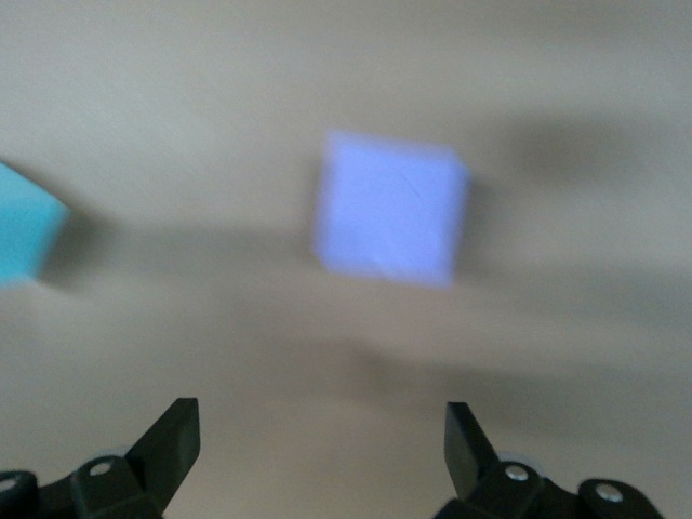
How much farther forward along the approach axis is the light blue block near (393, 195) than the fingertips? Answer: 31 millimeters
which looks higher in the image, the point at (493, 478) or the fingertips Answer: the fingertips
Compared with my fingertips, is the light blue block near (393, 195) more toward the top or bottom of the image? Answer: top
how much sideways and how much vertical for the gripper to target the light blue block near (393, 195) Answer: right by 30 millimeters, up by 91 millimeters
